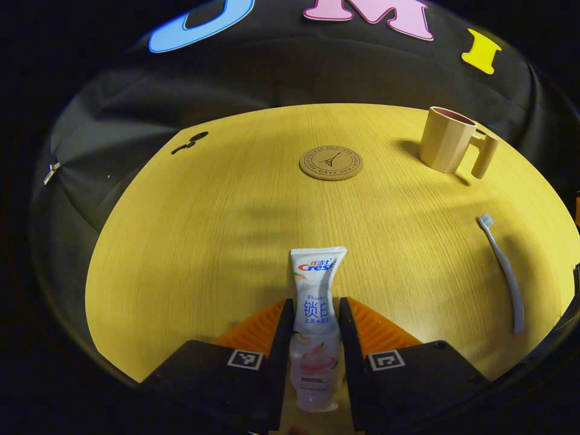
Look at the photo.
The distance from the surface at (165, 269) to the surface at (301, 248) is 15.3 cm.
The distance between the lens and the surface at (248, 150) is 31.2 cm.
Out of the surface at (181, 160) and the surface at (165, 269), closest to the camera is the surface at (165, 269).
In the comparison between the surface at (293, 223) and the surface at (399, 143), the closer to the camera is the surface at (293, 223).
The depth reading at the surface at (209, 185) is 25.8 cm.
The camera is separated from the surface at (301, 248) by 17.1 cm.
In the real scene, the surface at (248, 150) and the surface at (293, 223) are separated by 19.9 cm, point to point.
